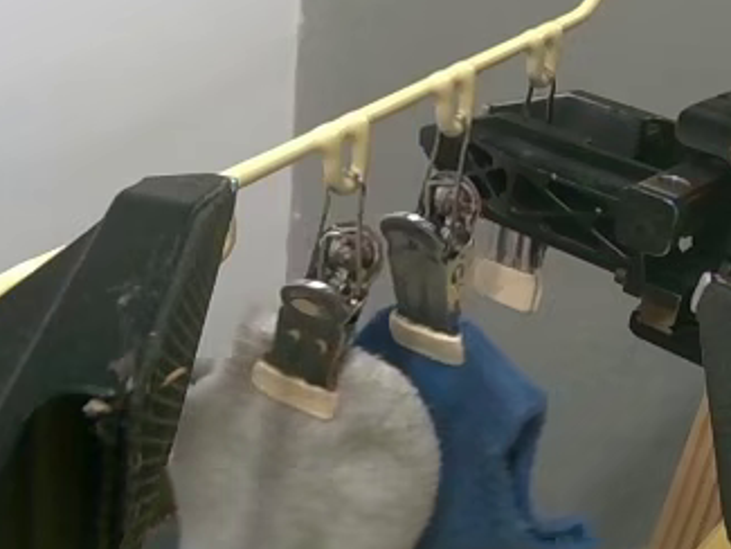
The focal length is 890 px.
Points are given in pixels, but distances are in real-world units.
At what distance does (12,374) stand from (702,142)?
15.5 cm

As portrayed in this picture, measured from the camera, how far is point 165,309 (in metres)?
0.074

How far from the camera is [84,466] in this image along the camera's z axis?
0.070m

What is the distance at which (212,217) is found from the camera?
0.089 m

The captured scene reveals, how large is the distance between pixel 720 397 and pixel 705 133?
9.8 cm

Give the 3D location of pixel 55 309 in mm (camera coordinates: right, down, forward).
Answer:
(-25, 3, 73)

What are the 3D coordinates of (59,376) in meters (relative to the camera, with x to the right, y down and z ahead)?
(-0.023, 0.007, 0.067)

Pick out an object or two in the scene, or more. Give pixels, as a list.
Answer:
- blue sock (466, 428)
- light grey sock (311, 484)

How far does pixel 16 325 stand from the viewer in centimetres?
7.2

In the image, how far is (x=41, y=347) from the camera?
70mm

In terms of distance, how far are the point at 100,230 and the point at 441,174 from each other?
10.8 centimetres

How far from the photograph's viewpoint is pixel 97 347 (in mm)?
70

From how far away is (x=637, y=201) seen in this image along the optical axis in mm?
176

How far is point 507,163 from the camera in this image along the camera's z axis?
0.201m
